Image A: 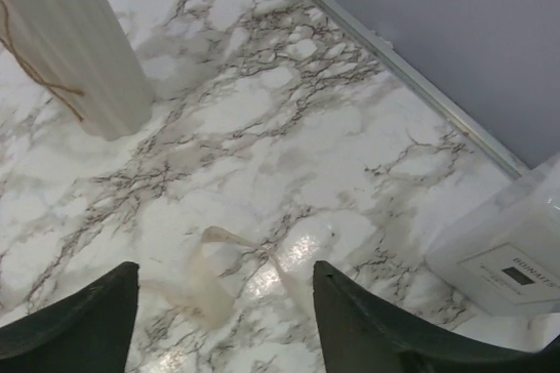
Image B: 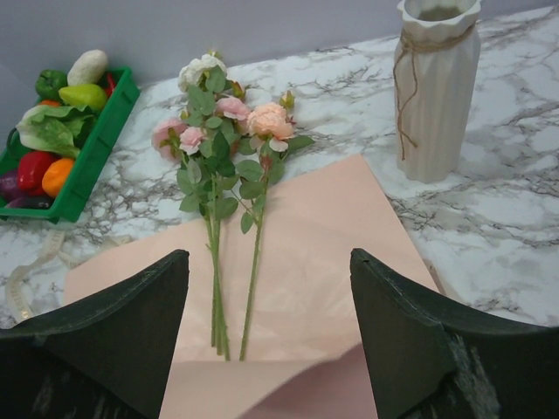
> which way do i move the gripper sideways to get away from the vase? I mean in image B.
left
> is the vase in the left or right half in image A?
left
